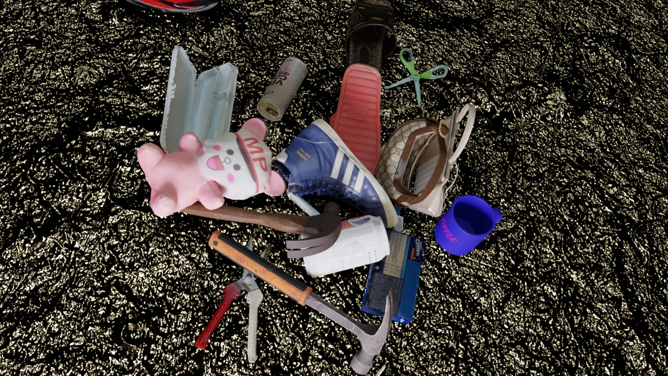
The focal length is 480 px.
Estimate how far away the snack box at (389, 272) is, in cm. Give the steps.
Opposite edges: (401, 232), (382, 316)
Real size across the line of sight ≈ 14.5 cm
Size in the image = √((401 − 382)² + (316 − 232)²) = 86 px
Distance from the camera = focal length × real size / size in the image = 480 × 14.5 / 86 = 80.9 cm
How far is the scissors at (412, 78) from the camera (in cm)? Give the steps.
Opposite edges: (400, 51), (447, 73)
Real size across the line of sight ≈ 11.5 cm
Size in the image = √((447 − 400)² + (73 − 51)²) = 52 px
Distance from the camera = focal length × real size / size in the image = 480 × 11.5 / 52 = 106.2 cm
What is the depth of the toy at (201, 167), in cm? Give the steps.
Opposite edges: (147, 181), (271, 153)
Real size across the line of sight ≈ 20.3 cm
Size in the image = √((271 − 147)² + (181 − 153)²) = 127 px
Distance from the camera = focal length × real size / size in the image = 480 × 20.3 / 127 = 76.7 cm
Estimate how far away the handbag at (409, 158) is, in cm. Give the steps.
Opposite edges: (409, 120), (409, 207)
Real size across the line of sight ≈ 15.3 cm
Size in the image = 207 − 120 = 87 px
Distance from the camera = focal length × real size / size in the image = 480 × 15.3 / 87 = 84.4 cm
